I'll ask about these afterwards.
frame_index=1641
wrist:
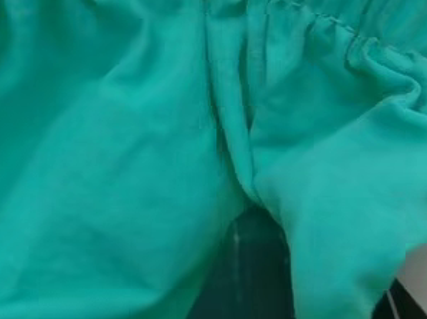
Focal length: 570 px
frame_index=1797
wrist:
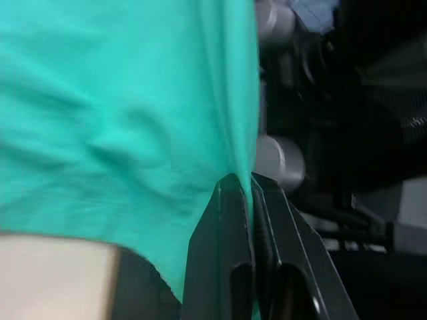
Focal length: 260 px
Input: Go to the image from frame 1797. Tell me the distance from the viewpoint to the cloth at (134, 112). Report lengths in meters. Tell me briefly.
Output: About 0.104 m from the camera.
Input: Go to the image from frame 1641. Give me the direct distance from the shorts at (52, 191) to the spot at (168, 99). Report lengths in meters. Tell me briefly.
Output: Estimated: 0.024 m.
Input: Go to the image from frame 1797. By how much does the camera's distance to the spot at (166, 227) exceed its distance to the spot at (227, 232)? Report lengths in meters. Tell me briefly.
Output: Looks like 0.041 m.
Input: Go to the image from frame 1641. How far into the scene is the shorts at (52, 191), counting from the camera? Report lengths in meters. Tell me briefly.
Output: Approximately 0.092 m.
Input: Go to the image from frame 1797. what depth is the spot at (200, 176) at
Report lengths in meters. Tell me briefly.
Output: Close to 0.098 m.
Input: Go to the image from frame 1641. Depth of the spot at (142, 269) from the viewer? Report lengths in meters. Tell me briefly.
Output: It's 0.087 m away.
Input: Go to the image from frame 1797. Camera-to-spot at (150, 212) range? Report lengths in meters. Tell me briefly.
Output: Estimated at 0.106 m.
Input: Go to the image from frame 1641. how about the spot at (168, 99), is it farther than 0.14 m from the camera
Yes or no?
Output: No.
